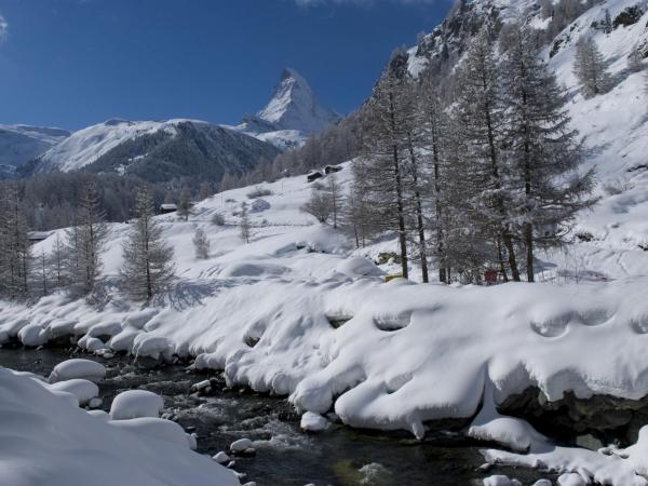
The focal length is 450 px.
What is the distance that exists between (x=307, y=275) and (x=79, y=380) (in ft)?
99.9

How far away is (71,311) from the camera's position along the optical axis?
35.4 meters

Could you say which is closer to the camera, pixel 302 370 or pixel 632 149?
pixel 302 370

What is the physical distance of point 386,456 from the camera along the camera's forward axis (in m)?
11.0

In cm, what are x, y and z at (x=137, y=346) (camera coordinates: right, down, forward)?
(-980, 542, 2392)

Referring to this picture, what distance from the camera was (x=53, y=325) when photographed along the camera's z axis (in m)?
29.6

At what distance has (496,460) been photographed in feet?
33.8

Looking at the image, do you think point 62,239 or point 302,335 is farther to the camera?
point 62,239

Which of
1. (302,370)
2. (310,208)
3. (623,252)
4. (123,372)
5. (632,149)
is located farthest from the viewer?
(310,208)

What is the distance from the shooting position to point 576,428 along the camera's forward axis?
35.9 ft

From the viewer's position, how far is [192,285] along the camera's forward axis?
3394cm

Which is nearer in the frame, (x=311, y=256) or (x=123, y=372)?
(x=123, y=372)

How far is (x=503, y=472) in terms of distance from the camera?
32.3ft

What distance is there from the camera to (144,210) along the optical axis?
121ft

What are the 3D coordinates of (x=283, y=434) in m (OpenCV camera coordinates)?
(-1.13, 5.35, 12.70)

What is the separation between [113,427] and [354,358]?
8.50 m

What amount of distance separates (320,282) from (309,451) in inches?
453

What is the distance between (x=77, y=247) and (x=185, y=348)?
1015 inches

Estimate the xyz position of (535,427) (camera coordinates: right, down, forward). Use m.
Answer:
(5.27, 4.60, 11.36)

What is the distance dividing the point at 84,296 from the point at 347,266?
2261 cm

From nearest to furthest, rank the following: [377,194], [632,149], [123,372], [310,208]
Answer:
[123,372] < [377,194] < [632,149] < [310,208]

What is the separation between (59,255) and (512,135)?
169 feet

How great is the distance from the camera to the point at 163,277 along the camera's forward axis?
37125 millimetres
